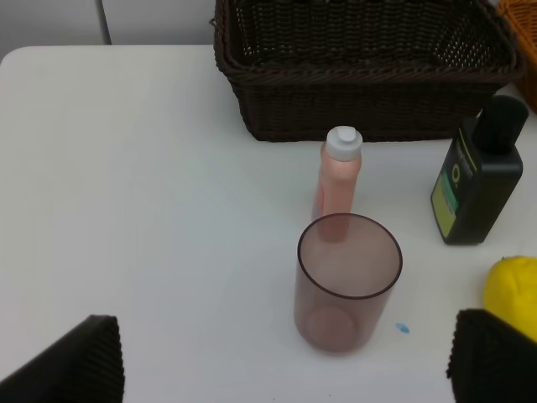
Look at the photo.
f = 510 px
If the wrist camera were aimed at the lemon at (509, 295), which way should it pan to aim at the pink bottle at (341, 149), left or right?
Answer: left
Viewing this photo on a small screen that starts at the top and scrolls down, which of the lemon at (509, 295) or the dark green bottle at (480, 175) comes into view last?
Answer: the lemon
Discarding the one that sits lower in the picture, which of the pink bottle at (341, 149) or the cup at (347, 273) is kept?
Answer: the pink bottle
Which way would a fan aimed from the lemon at (509, 295) at the pink bottle at (341, 149) push the air, left or right as seen by the camera?
Answer: left
Taking image rows numbered from the bottom, is the row of the dark green bottle at (480, 175) minus the row of the lemon at (509, 295) positive or negative?
Answer: positive
Turning the camera which way, right or left, would succeed in moving the dark basket at (398, 70) toward the centre of the frame?
Answer: right
